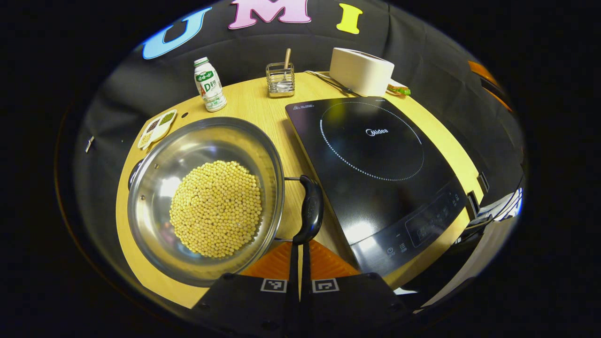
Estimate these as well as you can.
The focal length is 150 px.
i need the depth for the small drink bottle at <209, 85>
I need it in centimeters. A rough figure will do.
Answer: 28 cm
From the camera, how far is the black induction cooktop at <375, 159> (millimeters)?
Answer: 203 mm
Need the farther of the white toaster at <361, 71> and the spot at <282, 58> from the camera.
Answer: The spot at <282, 58>
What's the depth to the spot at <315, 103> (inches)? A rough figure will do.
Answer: 11 in
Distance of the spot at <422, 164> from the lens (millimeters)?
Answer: 199 mm
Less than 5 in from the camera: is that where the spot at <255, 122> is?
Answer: Nope
